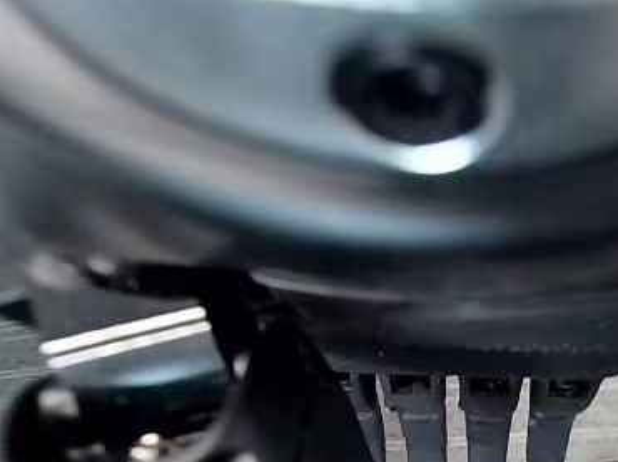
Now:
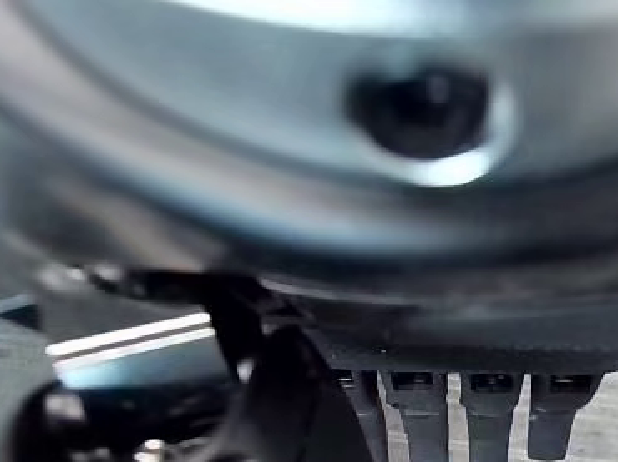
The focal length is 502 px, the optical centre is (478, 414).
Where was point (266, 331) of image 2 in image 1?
on the gripper
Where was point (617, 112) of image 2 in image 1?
moved
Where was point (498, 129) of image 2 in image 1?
moved
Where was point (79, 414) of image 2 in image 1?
on the gripper
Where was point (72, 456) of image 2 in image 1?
on the gripper
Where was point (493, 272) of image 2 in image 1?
on the gripper
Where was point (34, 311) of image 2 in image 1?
on the gripper
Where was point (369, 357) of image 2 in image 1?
on the gripper
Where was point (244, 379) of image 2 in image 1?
on the gripper
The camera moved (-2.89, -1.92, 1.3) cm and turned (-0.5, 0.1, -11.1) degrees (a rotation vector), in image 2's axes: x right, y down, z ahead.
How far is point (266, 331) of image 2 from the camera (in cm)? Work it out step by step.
Same point in image 1: it moves with the camera, so can't triangulate
Estimated depth ≈ 6.1 cm
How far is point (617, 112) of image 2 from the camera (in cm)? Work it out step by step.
Same point in image 1: it moved, so can't triangulate
Estimated depth ≈ 4.8 cm
